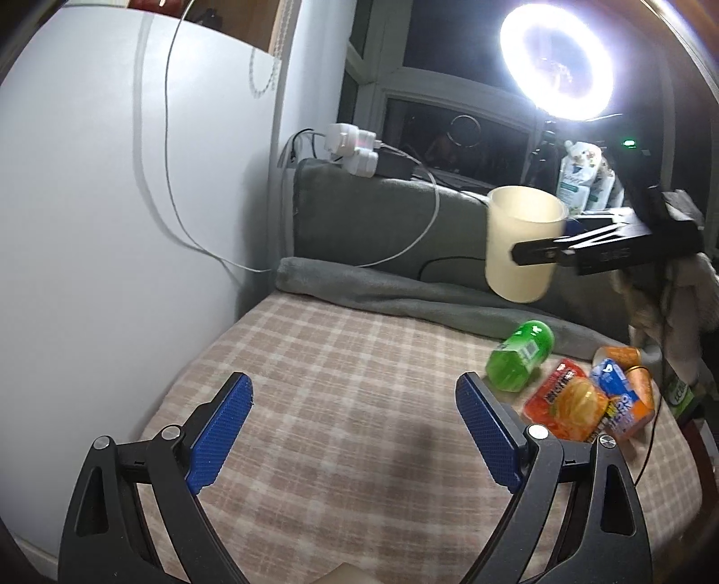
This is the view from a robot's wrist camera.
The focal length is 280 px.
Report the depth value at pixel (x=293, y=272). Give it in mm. Around 418 mm.
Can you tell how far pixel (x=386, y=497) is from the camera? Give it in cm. It's 18 cm away.
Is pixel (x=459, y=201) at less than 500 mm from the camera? yes
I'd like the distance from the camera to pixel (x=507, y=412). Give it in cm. Around 8 cm.
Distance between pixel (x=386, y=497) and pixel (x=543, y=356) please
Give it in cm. 27 cm
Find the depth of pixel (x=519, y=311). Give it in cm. Around 40 cm.
